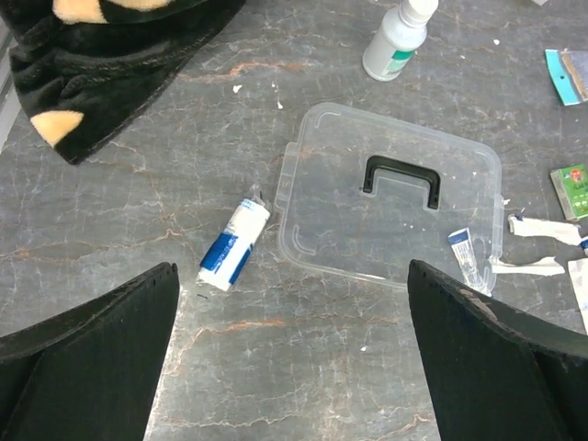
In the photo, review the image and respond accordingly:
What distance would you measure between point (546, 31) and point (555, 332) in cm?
55.9

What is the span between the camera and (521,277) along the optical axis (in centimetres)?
42.0

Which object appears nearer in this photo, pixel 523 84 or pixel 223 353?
pixel 223 353

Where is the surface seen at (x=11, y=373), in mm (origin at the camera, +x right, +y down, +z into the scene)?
(-44, 24, 62)

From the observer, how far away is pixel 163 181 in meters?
0.377

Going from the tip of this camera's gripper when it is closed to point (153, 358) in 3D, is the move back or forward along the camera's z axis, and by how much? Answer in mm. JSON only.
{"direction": "back", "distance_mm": 27}

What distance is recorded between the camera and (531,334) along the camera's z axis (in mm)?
79

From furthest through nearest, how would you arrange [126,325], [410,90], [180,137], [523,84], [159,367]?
[523,84]
[410,90]
[180,137]
[159,367]
[126,325]

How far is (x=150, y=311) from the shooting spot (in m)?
0.119

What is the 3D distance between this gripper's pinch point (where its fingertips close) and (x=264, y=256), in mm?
231

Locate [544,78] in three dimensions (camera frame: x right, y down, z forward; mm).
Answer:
(307, -174, 481)

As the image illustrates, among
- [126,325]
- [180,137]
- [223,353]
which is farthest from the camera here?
[180,137]

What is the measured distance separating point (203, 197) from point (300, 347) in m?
0.168

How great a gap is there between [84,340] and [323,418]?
32.2 centimetres

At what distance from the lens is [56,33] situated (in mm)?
343

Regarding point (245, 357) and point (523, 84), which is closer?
point (245, 357)

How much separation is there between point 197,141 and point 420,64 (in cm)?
26.8

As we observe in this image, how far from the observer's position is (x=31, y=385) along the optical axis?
66mm

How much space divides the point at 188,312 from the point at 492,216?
32.9 centimetres

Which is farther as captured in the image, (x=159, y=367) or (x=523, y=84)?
(x=523, y=84)

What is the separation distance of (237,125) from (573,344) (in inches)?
14.41

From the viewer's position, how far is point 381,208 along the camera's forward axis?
1.340ft

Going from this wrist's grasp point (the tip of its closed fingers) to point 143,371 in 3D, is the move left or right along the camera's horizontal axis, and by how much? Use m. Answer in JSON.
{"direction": "left", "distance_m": 0.043}

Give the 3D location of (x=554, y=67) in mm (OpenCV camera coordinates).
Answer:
(322, -189, 485)

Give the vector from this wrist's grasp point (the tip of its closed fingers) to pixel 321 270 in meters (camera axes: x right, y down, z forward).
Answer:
(0.027, 0.029, 0.235)

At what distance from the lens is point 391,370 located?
14.79 inches

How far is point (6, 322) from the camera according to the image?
0.330 meters
